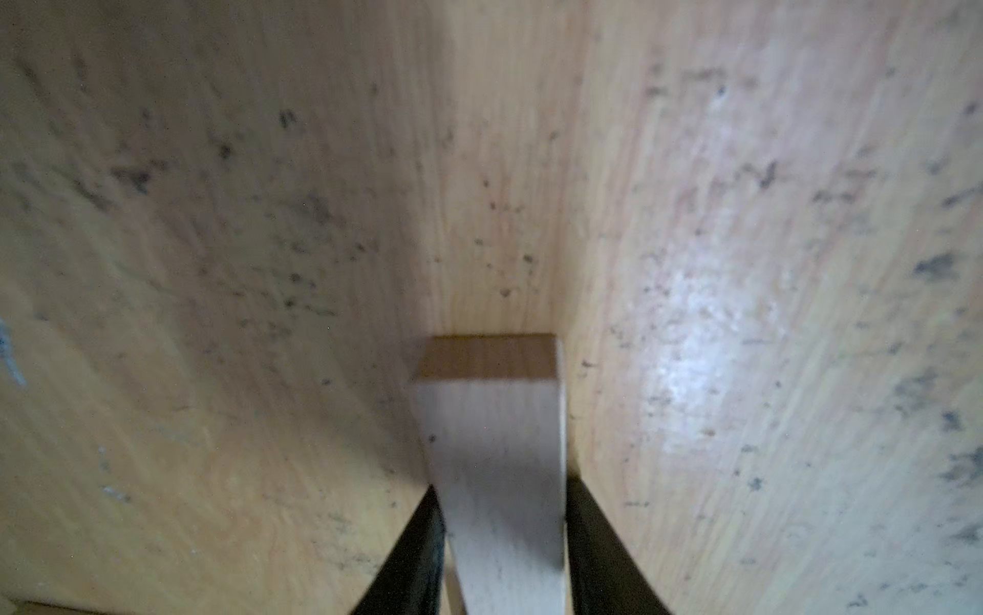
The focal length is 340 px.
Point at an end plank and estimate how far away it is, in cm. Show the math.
Position in the image: (495, 452)
Endpoints: (431, 477), (565, 474)
Apparent span = √((565 - 431)² + (477 - 474)²) = 134 px
Real span ≈ 2.9 cm
Distance = focal length · real span / apparent span = 340 · 2.9 / 134 = 7.4 cm
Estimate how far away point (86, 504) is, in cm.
12.1
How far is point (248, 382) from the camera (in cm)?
8.5
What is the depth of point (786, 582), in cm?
9.9
